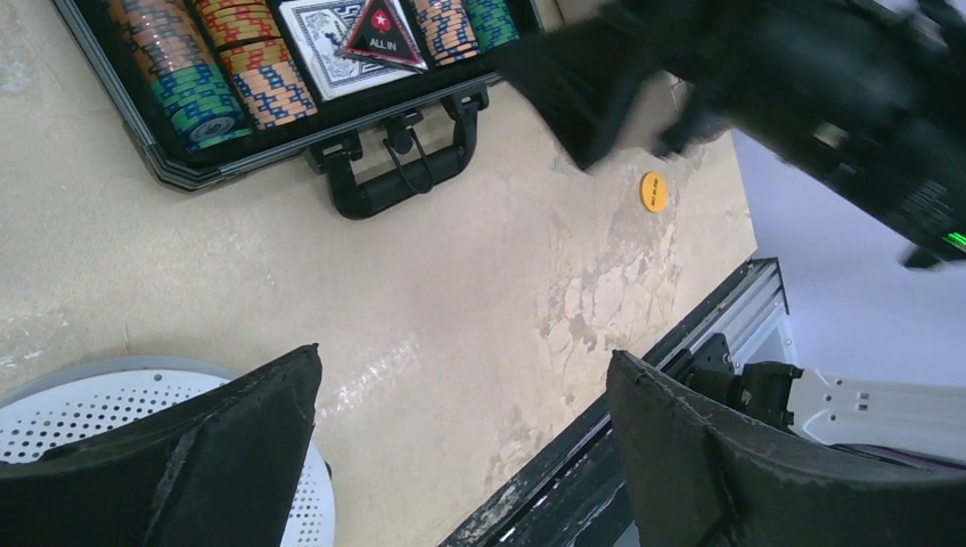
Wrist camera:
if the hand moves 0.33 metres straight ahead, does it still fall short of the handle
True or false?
false
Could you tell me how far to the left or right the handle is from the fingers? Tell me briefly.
Around 0.085 metres to the left.
